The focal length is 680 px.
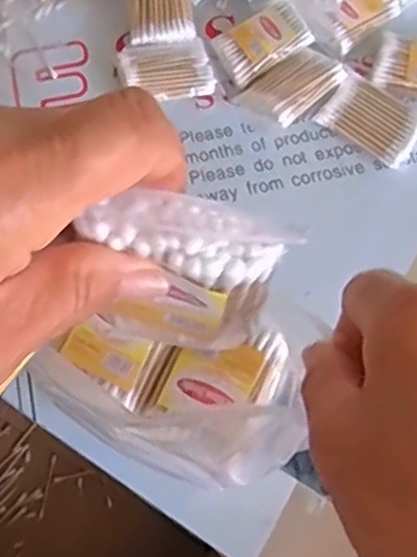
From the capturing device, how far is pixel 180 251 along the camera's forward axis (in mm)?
178

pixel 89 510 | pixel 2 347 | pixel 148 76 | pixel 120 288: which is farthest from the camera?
pixel 89 510

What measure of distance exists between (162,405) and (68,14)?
40.1 centimetres

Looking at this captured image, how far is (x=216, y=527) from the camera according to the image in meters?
0.47

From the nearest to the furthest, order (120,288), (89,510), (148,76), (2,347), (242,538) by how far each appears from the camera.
(2,347)
(120,288)
(242,538)
(148,76)
(89,510)

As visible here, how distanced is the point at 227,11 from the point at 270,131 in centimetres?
13.0

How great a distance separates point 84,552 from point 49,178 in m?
0.81

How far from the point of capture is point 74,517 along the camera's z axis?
866 millimetres

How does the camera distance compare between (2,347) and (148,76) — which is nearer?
(2,347)

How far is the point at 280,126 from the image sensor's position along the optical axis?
54.8cm

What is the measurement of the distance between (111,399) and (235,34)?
1.145ft

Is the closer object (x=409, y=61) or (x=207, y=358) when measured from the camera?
(x=207, y=358)

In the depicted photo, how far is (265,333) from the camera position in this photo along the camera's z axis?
345mm

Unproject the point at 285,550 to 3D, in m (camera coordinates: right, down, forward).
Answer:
(0.051, 0.181, 0.484)

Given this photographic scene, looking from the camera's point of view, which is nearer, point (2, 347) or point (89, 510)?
point (2, 347)

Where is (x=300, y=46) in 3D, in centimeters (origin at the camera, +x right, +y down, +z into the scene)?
(7.6, -19.0, 54.6)

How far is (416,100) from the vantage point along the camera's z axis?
1.881 ft

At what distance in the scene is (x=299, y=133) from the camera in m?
0.56

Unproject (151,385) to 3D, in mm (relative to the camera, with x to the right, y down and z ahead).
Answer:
(-28, 51, 336)

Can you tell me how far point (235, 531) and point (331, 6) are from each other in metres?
0.41

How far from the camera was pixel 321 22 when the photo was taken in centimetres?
55.5

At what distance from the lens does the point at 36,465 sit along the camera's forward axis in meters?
0.88

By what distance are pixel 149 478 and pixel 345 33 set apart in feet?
1.27
